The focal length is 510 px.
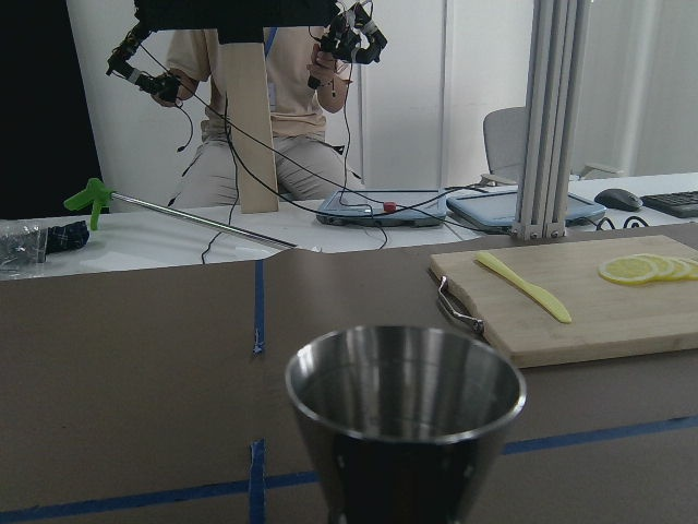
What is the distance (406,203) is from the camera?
119.4 cm

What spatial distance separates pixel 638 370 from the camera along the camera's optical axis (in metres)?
0.42

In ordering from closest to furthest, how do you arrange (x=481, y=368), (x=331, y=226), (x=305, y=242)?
(x=481, y=368) < (x=305, y=242) < (x=331, y=226)

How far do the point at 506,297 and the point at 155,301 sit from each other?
15.21 inches

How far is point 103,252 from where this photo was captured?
103.4 centimetres

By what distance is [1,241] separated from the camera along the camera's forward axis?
0.90 metres

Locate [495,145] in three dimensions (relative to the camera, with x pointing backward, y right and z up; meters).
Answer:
(-2.243, 0.646, 0.526)

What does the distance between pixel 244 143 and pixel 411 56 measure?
159.5 centimetres

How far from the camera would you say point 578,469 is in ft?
1.07

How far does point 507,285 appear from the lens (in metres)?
0.55

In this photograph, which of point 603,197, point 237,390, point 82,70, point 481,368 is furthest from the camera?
point 82,70

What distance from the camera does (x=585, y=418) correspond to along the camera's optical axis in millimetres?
370

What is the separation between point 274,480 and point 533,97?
0.56m

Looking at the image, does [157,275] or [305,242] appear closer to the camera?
[157,275]

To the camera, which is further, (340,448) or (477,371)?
(477,371)

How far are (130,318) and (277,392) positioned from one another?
0.22 metres

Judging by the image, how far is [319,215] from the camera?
1.18 meters

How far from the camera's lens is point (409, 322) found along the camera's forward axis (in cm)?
51.0

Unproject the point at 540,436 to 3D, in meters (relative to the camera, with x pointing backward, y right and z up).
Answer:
(-0.356, 0.134, -0.120)

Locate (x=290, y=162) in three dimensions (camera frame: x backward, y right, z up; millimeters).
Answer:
(-1617, -188, 327)

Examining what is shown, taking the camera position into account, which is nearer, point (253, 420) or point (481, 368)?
point (481, 368)

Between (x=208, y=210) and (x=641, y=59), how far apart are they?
2.16 metres

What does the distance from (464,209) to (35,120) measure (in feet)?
6.49
